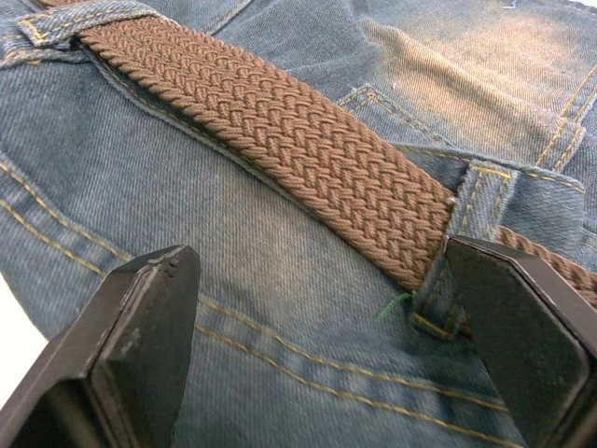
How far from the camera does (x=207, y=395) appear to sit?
88 millimetres

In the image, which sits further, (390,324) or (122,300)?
(390,324)

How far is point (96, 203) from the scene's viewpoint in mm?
108

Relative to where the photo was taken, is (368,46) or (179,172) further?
(368,46)

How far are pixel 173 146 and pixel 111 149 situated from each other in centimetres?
1.9

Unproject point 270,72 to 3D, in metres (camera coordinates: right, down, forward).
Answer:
(-0.009, -0.050, 0.125)

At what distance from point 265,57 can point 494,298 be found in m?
0.129

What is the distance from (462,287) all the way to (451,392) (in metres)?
0.026

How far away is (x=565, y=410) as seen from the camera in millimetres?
59

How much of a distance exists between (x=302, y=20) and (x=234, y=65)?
5.8 cm

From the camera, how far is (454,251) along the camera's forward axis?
95 mm

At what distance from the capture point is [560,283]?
68 millimetres

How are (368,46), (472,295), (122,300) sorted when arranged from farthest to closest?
(368,46)
(472,295)
(122,300)

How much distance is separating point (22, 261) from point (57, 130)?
0.043m

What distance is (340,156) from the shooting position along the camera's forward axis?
0.112 metres

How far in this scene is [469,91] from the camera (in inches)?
6.05

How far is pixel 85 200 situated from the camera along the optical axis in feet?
0.353

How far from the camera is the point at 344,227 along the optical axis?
107 mm

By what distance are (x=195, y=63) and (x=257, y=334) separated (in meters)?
0.092

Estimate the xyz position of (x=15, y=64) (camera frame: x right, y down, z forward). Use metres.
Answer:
(-0.088, -0.048, 0.115)

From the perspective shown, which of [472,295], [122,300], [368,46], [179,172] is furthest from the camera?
[368,46]

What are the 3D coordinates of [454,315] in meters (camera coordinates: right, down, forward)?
(0.042, 0.026, 0.097)
